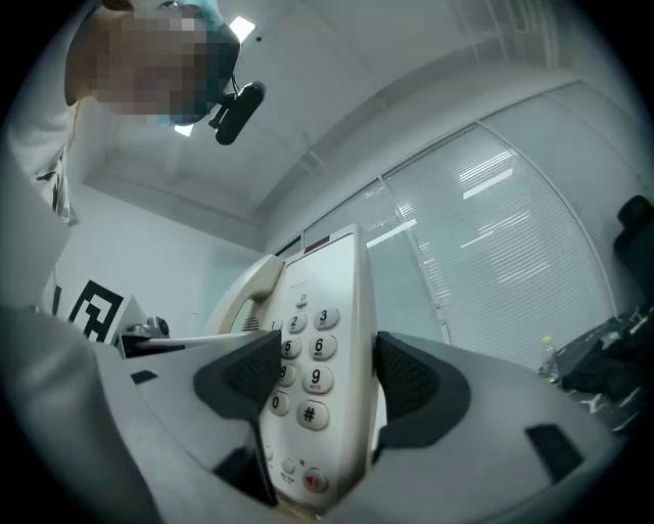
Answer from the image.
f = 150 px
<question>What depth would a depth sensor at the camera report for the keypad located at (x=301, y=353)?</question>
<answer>92 mm</answer>
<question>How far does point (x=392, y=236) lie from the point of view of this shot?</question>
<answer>1054 mm</answer>
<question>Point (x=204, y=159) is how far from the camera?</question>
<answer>1657 mm</answer>
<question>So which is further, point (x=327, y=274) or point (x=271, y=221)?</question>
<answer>point (x=271, y=221)</answer>
